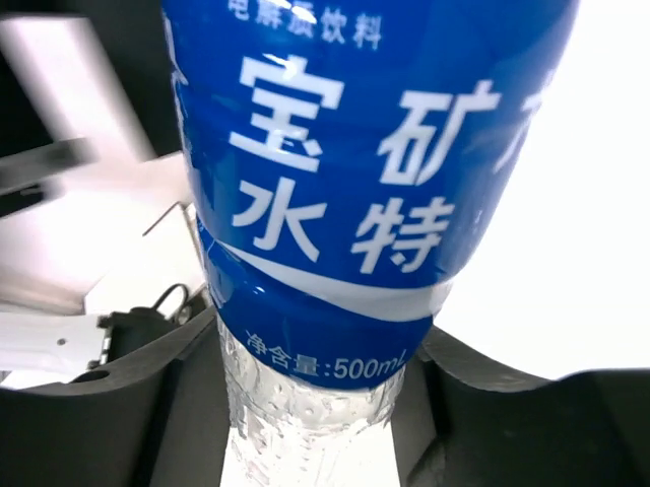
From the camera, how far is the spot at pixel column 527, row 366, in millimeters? 330
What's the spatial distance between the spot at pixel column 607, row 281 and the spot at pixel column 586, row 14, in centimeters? 29.3
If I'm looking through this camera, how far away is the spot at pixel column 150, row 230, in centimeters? 70.9
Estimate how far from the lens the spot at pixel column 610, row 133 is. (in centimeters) 36.2
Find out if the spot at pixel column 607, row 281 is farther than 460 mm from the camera no
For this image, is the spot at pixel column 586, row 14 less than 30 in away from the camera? yes
